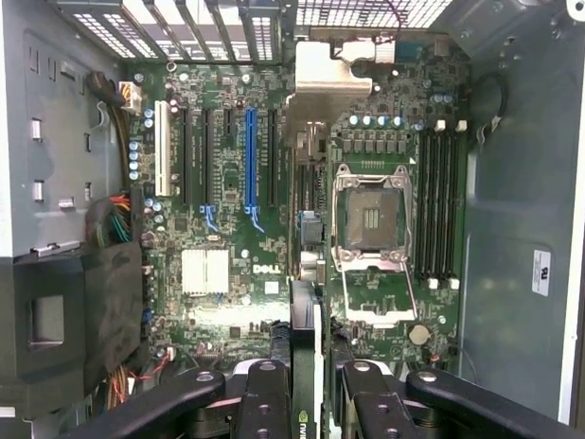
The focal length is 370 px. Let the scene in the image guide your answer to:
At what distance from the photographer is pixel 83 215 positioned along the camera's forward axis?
285mm

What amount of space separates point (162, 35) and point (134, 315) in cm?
23.1

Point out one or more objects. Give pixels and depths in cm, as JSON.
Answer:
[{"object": "gpu", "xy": [304, 323], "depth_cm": 13.6}, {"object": "CPU socket", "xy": [370, 219], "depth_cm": 35.7}]

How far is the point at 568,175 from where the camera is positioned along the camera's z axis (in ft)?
0.727

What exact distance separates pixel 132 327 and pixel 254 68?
0.257 m

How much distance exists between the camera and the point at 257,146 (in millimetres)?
350

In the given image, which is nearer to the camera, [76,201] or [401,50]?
[76,201]

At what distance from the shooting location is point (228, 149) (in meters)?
0.351

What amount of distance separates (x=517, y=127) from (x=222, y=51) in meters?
0.245

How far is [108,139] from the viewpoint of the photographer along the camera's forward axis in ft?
1.063

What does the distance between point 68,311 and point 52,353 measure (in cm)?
2.6

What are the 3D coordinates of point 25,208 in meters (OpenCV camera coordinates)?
(-0.160, -0.007, 0.220)

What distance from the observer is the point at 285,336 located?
0.138 meters

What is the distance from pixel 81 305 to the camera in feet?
0.784

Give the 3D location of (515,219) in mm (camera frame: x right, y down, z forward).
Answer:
(170, 0, 283)

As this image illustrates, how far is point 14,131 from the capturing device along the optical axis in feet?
0.692

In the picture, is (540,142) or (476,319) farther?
(476,319)

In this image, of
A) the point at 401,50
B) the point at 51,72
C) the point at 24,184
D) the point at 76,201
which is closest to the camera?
the point at 24,184
